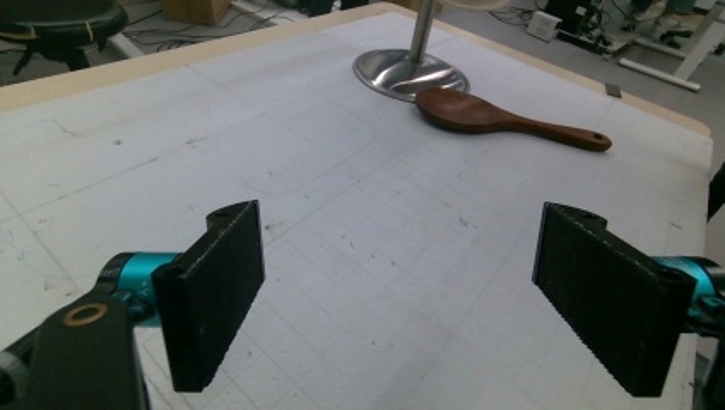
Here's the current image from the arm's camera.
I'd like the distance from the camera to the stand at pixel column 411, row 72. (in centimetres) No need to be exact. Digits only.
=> 45
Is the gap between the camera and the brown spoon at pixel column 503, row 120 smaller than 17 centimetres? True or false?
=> false
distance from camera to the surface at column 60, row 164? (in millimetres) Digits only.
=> 273
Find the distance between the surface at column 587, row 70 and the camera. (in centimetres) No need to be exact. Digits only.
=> 249
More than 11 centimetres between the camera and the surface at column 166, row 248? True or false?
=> true
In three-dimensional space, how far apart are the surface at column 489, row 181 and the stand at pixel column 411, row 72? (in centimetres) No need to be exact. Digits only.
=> 19
